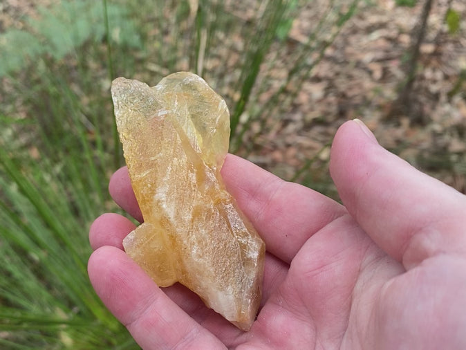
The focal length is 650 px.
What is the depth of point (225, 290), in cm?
20.8
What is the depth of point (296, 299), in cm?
21.4
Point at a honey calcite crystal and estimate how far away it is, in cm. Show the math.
Position in the image: (188, 194)
Endpoints: (146, 84), (236, 325)
Size in the image = sqrt((236 - 146)**2 + (325 - 84)**2) = 257 px
Actual size ~ 8.6 cm
Distance = focal length * actual size / size in the image = 650 * 8.6 / 257 = 21.8 cm
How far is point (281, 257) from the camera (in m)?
0.23
